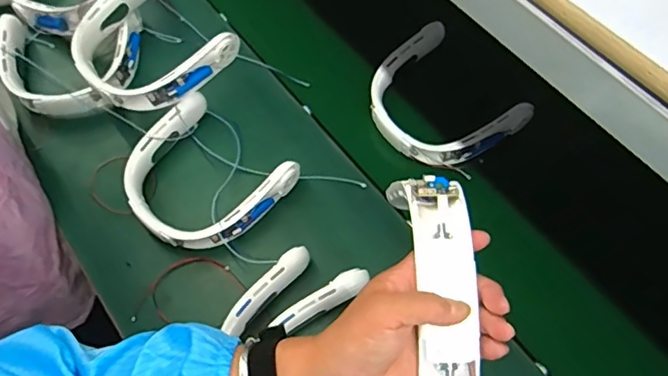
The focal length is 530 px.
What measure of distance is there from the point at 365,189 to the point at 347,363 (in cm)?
45.6

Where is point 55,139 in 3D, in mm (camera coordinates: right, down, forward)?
(-446, -78, 849)

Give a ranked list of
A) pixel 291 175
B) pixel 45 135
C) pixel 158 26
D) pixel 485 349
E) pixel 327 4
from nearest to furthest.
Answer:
pixel 485 349 → pixel 291 175 → pixel 45 135 → pixel 158 26 → pixel 327 4

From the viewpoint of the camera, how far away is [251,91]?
2.887ft

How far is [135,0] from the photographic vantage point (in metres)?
0.860

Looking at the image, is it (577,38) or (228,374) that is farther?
(228,374)

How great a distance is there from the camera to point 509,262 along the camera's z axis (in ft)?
3.591

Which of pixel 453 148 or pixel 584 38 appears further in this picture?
pixel 453 148

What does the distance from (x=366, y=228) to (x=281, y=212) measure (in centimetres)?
12.9

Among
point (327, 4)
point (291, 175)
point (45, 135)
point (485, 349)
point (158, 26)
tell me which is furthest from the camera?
point (327, 4)

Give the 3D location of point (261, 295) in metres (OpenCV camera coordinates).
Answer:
(-0.092, 0.136, 0.675)

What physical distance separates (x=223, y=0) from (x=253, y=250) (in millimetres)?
534

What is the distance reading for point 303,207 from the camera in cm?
79.7

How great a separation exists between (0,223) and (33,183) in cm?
9.8

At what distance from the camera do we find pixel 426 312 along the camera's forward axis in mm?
352

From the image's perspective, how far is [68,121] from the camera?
866 mm

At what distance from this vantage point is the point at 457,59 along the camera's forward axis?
2.884ft

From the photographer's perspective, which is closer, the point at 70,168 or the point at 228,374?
the point at 228,374

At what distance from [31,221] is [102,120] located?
0.230 m

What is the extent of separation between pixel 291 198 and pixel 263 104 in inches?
7.22

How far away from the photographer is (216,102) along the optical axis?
2.863ft

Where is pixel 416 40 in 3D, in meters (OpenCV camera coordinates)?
(0.133, -0.238, 0.857)

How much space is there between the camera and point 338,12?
1.193 m
